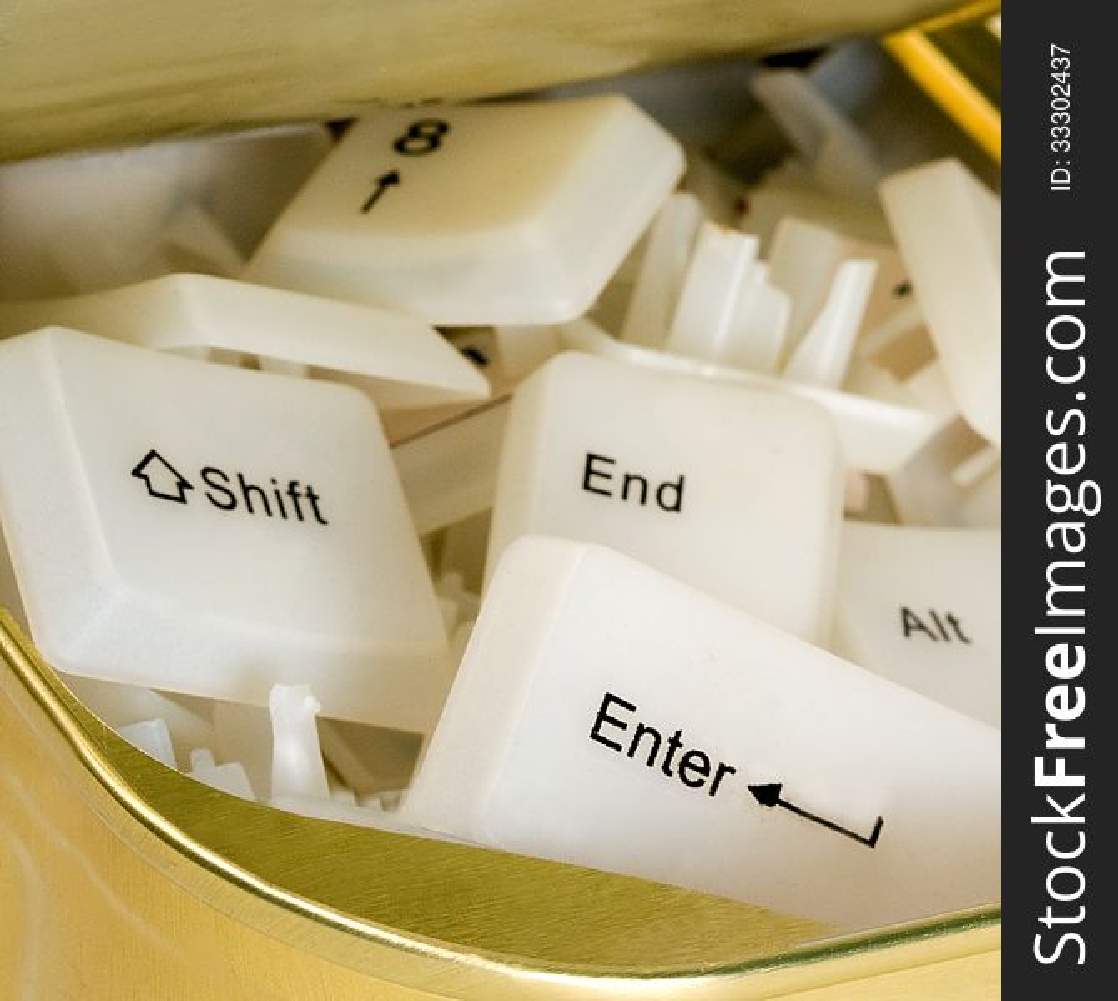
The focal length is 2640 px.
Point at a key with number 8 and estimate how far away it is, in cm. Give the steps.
Pixel: (476, 211)
Opposite edges: (256, 254), (683, 167)
Span in pixels = sqrt((683 - 256)**2 + (254 - 167)**2) = 436 px
Physical span ~ 2.1 cm
Depth = focal length * physical span / span in pixels = 2640 * 2.1 / 436 = 12.7 cm
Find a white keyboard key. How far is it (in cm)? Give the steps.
Pixel: (703, 753)
Opposite edges: (458, 678), (998, 843)
Span in pixels = sqrt((998 - 458)**2 + (843 - 678)**2) = 565 px
Physical span ~ 2.3 cm
Depth = focal length * physical span / span in pixels = 2640 * 2.3 / 565 = 10.7 cm
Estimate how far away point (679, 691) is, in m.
0.109
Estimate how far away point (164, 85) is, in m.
0.114
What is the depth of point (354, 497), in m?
0.120
